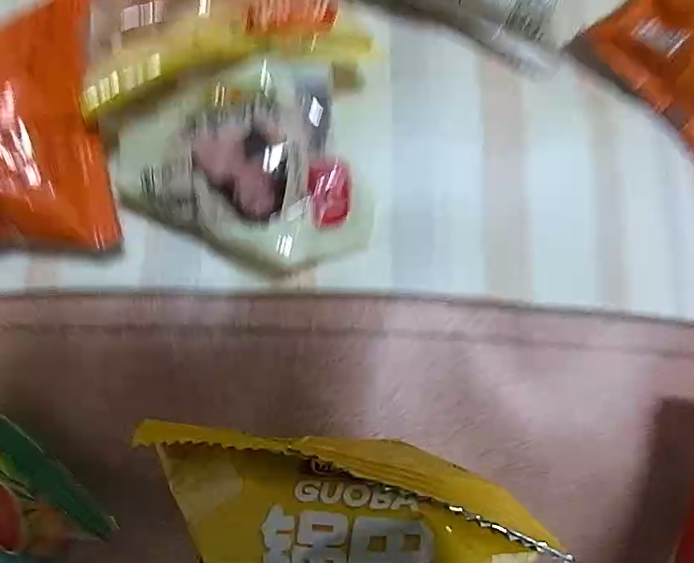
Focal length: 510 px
Distance from camera to the spot at (517, 379): does it exceed 3 in?
(A) Yes (B) No
Answer: A
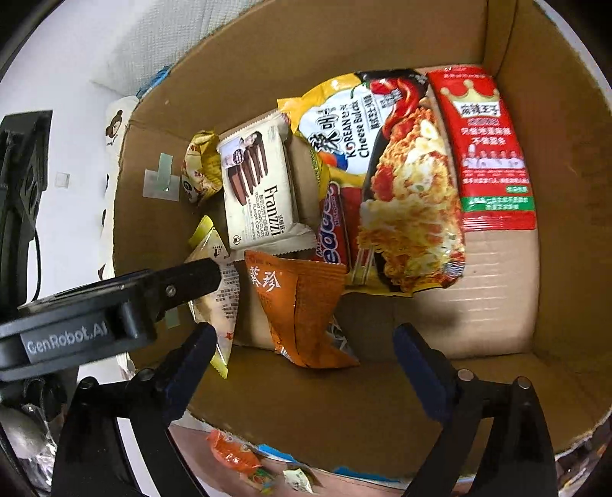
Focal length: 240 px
Distance from camera to the spot at (354, 175): does it exceed 6.7 in?
(A) No (B) Yes
Answer: A
